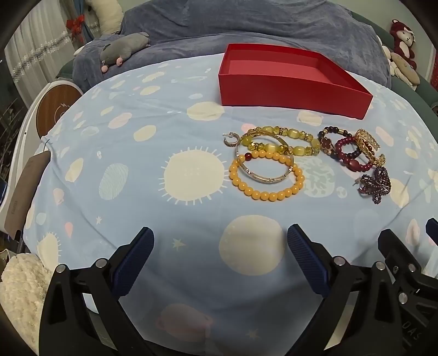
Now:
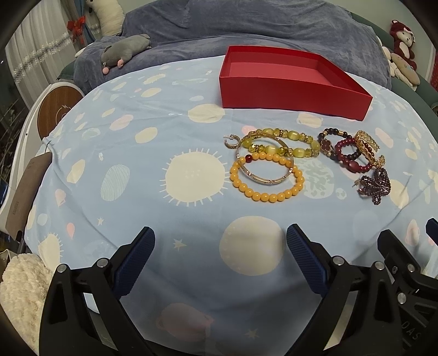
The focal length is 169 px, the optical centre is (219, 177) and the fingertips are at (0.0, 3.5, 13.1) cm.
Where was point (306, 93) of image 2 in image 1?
[304, 90]
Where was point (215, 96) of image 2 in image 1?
[214, 94]
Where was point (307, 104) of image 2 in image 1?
[308, 102]
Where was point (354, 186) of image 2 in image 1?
[354, 185]
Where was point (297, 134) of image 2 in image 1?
[297, 132]
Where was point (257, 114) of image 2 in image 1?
[257, 112]
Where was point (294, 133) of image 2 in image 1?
[294, 131]
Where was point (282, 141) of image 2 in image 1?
[281, 140]
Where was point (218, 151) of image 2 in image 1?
[217, 149]
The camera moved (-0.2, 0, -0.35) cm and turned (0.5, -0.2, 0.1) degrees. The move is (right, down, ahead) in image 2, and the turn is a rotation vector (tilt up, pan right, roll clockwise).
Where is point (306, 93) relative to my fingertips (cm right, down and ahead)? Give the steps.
Same point in image 1: (304, 90)
Lens distortion: too large to triangulate
Depth ~ 18.4 cm
Right of the camera ~ 11.7 cm
Down from the camera ~ -11.3 cm
From the fingertips = (right, down, depth) - fingertips = (11.7, -11.3, 18.4) - (0.0, 3.5, 13.1) = (11.7, -14.8, 5.3) cm
Would the fingertips close on that exact spot? no
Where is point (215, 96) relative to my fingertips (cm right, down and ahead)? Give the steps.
Same point in image 1: (214, 94)
Lens distortion: small
Without the rotation = (214, 94) rotated by (-0.5, 0.2, -0.1) degrees = (214, 96)
Disparity in x = 214 - 215 = -1 px, too small to triangulate
Depth ~ 24.9 cm
Right of the camera ~ -0.7 cm
Down from the camera ~ -13.0 cm
From the fingertips = (right, down, depth) - fingertips = (-0.7, -13.0, 24.9) - (0.0, 3.5, 13.1) = (-0.7, -16.5, 11.8) cm
Would the fingertips close on that exact spot? no
